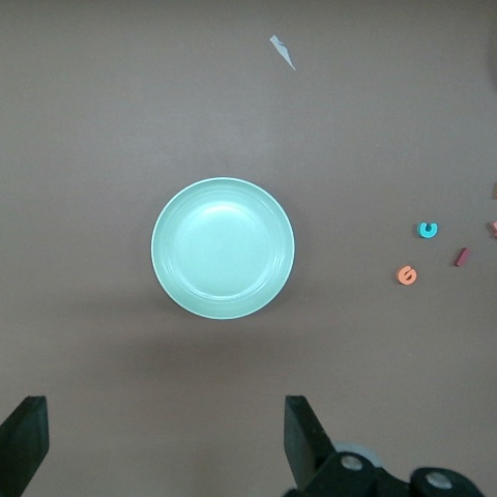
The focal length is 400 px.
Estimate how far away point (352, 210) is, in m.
0.569
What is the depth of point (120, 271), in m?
0.584
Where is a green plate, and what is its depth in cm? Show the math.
Location: (224, 250)
Edge pixels: (172, 299), (273, 198)
Size in pixels = sqrt((273 - 172)^2 + (299 - 198)^2) = 143 px
Real size ≈ 19.7 cm
Distance = focal length * real size / size in pixels = 400 * 19.7 / 143 = 55.1 cm
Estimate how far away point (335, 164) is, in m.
0.562
